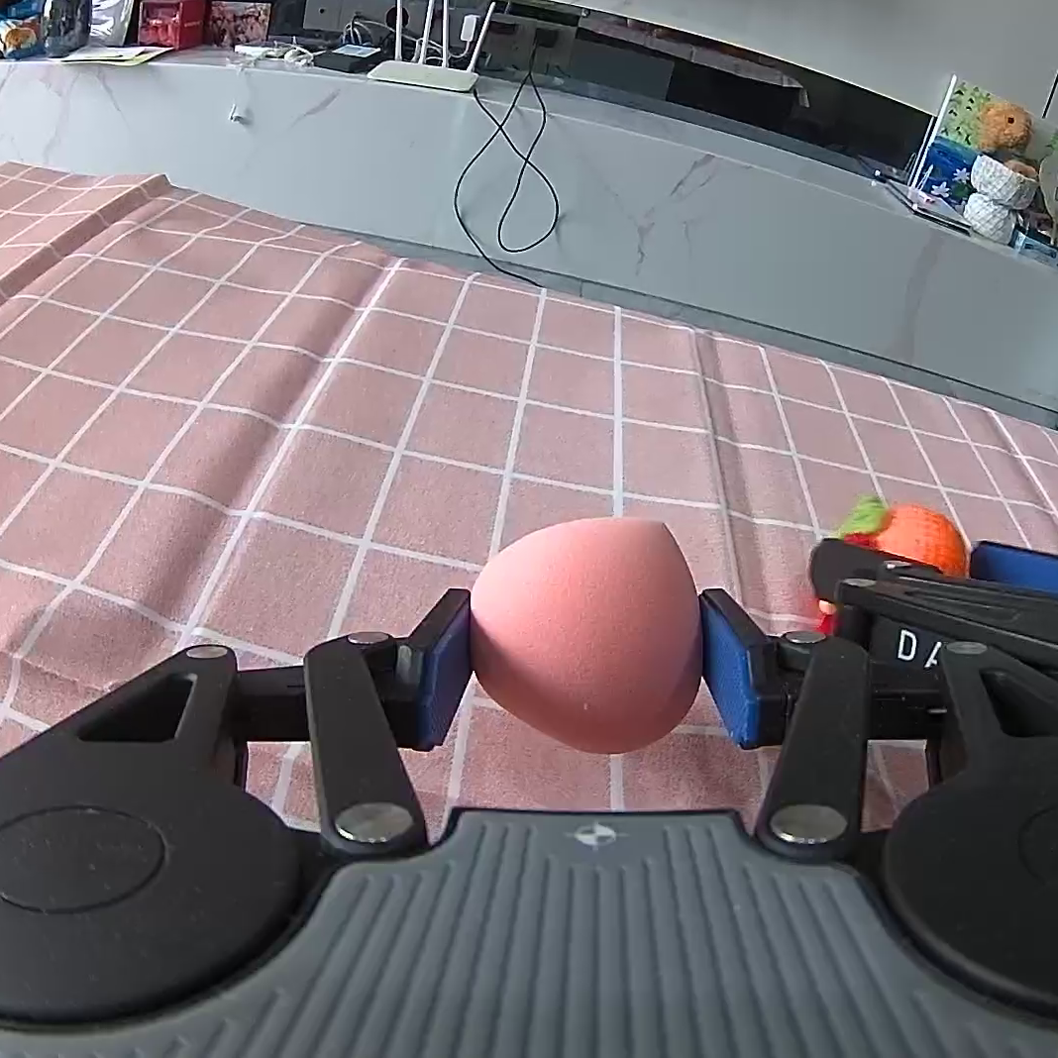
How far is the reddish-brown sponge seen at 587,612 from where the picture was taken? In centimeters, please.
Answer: 12.1 centimeters
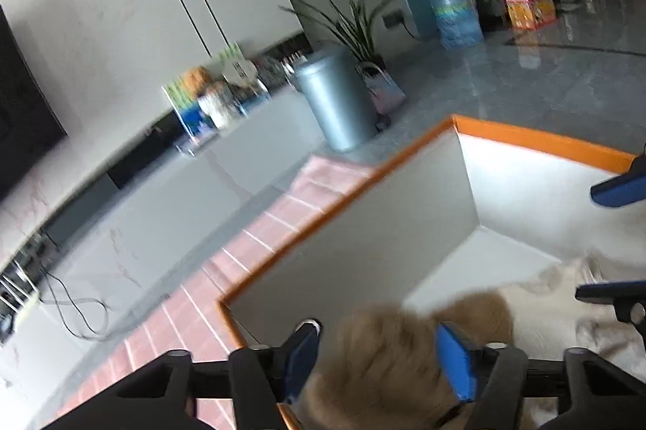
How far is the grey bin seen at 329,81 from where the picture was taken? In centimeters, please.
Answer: 131.2 centimeters
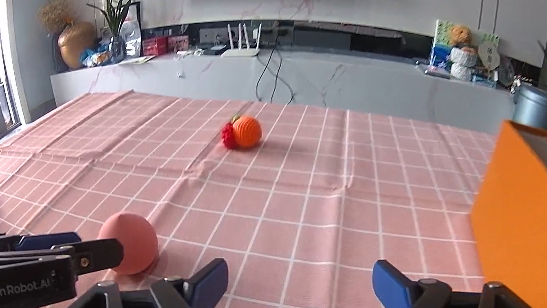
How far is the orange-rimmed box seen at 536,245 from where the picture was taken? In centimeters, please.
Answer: 16.0 centimeters
